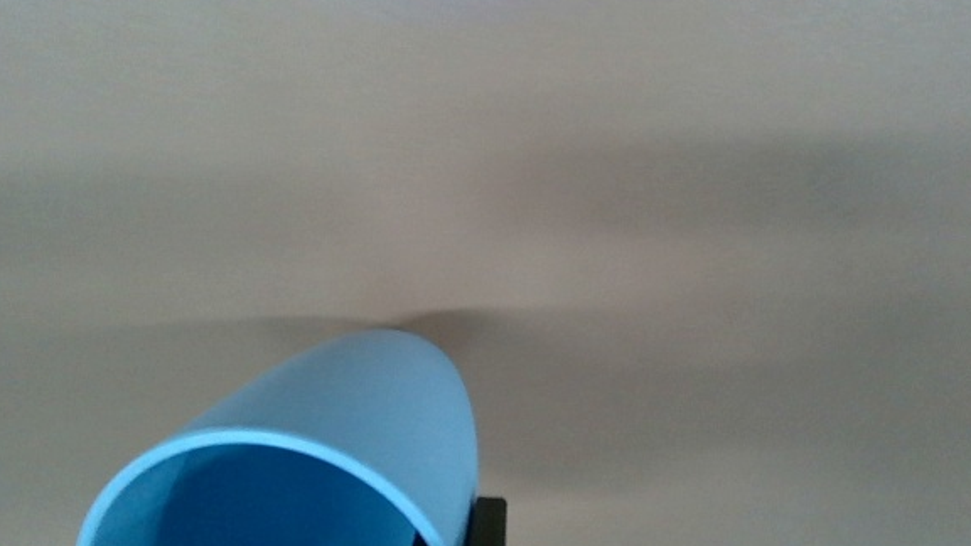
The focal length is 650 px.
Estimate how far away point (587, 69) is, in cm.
21.1
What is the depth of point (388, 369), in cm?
18.2
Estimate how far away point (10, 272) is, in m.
0.231
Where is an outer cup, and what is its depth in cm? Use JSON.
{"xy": [307, 479], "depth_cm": 21.4}
